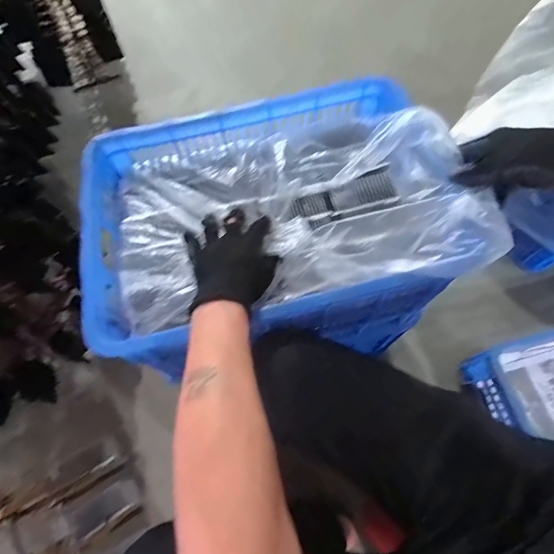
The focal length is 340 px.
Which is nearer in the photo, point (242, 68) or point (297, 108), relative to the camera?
point (297, 108)

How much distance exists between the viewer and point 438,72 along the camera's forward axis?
1.161m

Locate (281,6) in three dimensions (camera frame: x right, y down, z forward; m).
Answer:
(0.017, -1.120, 1.394)

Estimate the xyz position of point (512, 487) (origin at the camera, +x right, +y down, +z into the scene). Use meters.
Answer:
(0.233, 0.209, 0.333)

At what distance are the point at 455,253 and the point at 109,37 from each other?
155.1cm

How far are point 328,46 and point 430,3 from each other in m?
0.435

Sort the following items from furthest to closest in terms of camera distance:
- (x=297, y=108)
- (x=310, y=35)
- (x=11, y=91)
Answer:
(x=310, y=35) > (x=11, y=91) > (x=297, y=108)

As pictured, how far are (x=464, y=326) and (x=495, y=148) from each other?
0.596 meters

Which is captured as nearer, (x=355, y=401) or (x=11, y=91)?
(x=355, y=401)

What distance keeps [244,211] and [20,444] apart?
864 mm

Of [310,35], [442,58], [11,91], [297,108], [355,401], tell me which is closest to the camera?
[355,401]

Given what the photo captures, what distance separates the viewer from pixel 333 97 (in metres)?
0.526

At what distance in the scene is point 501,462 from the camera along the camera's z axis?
0.347m

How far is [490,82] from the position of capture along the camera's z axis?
41.48 inches

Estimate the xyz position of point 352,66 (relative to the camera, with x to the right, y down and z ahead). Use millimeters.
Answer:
(303, -844, 1348)

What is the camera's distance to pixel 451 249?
1.286 feet

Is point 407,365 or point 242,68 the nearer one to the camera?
point 407,365

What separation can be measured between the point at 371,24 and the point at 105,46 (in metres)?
1.014

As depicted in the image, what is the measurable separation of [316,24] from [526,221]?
3.596 feet

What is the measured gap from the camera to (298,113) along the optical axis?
54.1 cm

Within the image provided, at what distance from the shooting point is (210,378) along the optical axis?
10.67 inches

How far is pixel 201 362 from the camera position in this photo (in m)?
0.291

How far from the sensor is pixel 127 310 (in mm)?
435
